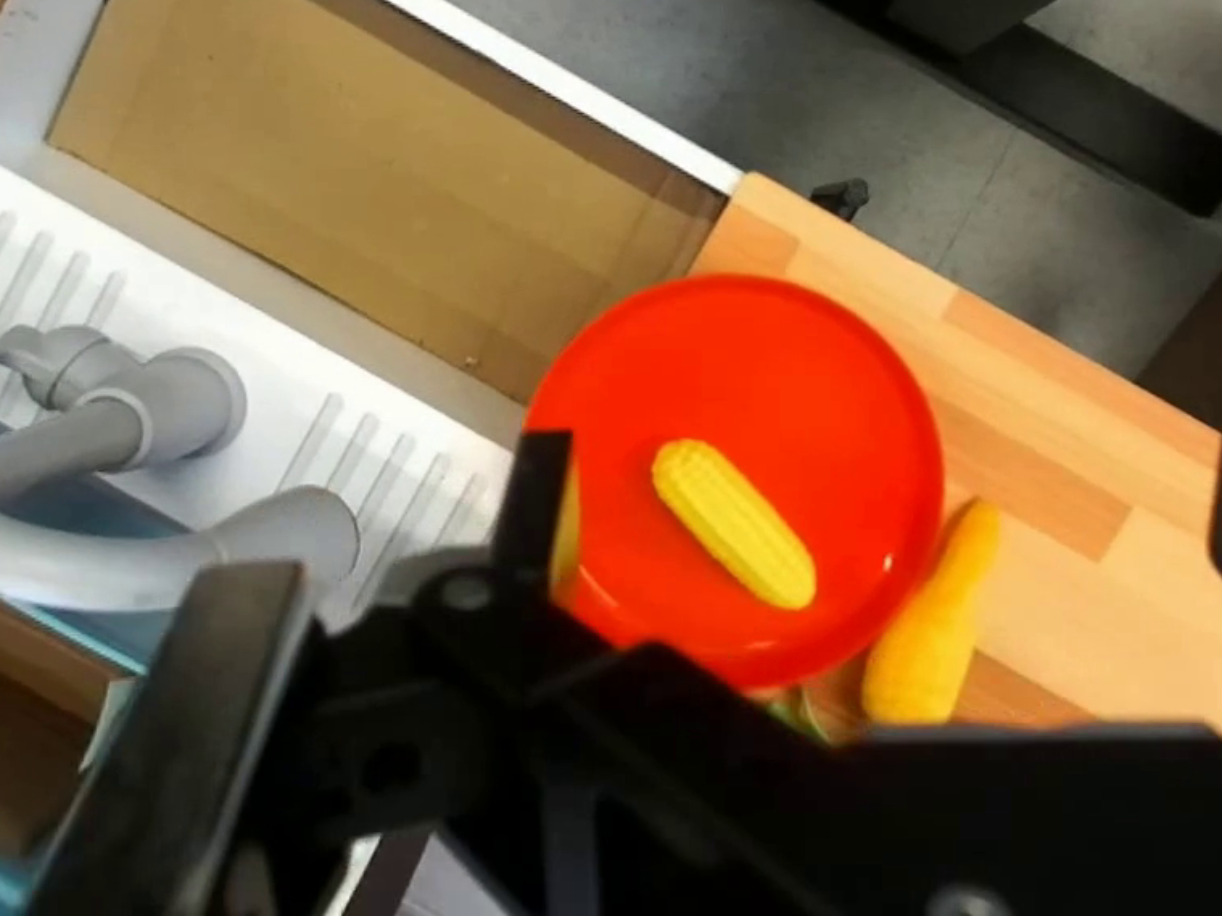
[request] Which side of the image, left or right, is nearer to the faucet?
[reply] Left.
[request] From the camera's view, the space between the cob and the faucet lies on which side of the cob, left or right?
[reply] Left.
